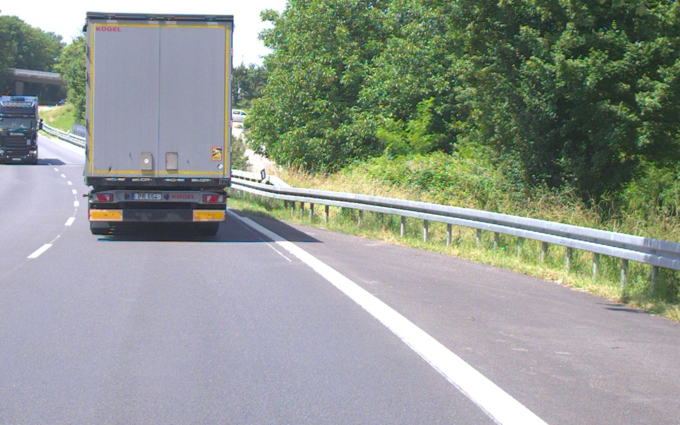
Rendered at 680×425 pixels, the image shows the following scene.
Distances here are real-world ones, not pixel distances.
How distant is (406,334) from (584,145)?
23.6 meters

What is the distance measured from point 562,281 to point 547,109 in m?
15.3

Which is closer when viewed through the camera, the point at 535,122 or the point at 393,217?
the point at 393,217

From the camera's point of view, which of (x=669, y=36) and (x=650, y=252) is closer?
(x=650, y=252)

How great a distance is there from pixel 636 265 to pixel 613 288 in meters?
1.67

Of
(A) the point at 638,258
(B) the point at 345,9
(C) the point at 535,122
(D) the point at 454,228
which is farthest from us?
(B) the point at 345,9

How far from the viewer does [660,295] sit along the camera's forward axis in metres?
21.1

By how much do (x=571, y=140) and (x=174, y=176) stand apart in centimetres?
859

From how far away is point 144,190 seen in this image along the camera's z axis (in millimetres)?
32260

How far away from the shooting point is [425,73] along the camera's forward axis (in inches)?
2894

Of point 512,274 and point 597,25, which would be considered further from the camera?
point 597,25

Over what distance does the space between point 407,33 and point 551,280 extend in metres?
51.7

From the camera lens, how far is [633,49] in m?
36.1

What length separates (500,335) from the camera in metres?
15.1

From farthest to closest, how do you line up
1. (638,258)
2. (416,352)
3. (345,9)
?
(345,9), (638,258), (416,352)

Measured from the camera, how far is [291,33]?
79.3 metres

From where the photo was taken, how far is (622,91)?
35778 mm

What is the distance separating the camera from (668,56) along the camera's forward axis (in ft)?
126

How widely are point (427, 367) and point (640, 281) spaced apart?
9836 millimetres

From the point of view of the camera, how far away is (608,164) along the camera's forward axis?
3746cm

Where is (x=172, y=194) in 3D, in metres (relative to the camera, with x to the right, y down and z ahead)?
(-3.13, -0.34, 34.33)

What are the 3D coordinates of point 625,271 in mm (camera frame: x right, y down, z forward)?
(3733, 760, 24320)

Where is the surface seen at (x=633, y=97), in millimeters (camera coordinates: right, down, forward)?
(5618, -2190, 35498)
